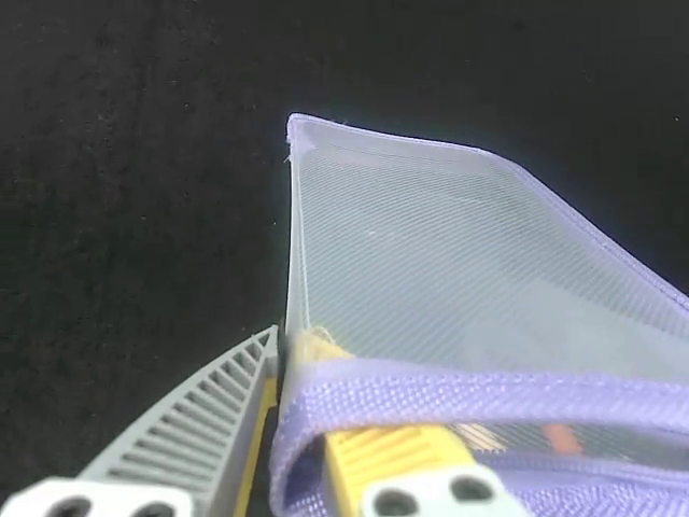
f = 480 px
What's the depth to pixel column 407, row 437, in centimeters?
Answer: roughly 8.7cm
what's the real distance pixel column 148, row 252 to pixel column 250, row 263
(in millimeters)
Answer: roughly 58mm
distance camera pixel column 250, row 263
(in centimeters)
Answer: roughly 29.3cm
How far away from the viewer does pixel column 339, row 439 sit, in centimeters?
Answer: roughly 8.8cm
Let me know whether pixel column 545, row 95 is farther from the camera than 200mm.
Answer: yes
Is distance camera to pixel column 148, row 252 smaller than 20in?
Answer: yes
